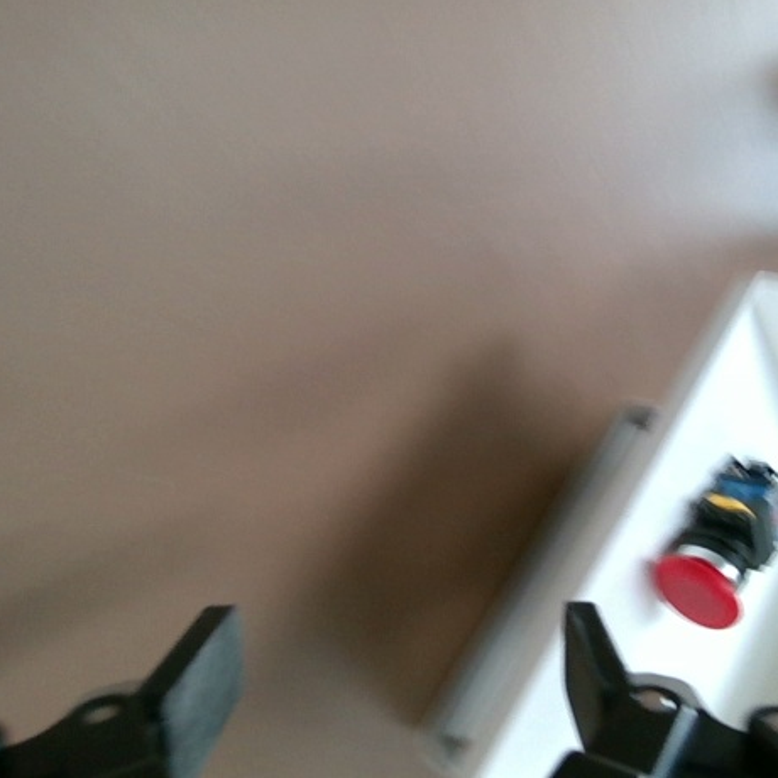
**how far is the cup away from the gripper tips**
The camera can't see the cup from here.

